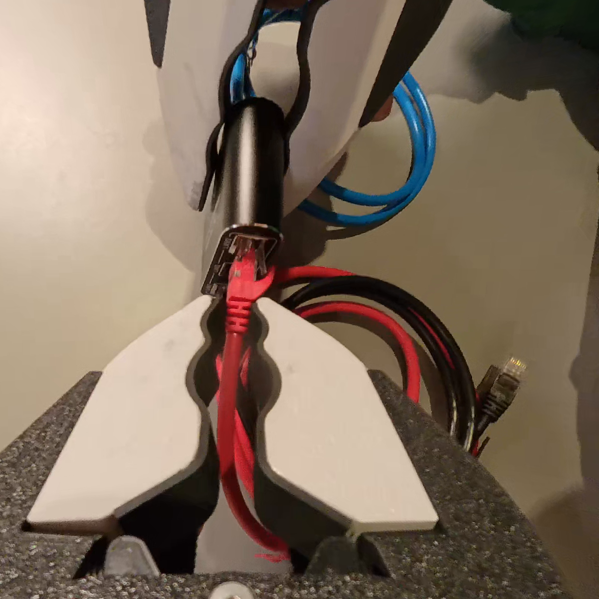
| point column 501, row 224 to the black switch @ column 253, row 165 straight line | 20.1 centimetres |
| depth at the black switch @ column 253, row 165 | 14.3 centimetres |
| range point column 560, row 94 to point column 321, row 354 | 34.2 centimetres |
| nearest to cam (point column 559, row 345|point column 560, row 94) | point column 559, row 345 |
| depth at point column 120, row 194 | 20.9 centimetres |
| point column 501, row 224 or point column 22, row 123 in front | point column 22, row 123 |
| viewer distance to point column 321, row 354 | 10.1 centimetres |
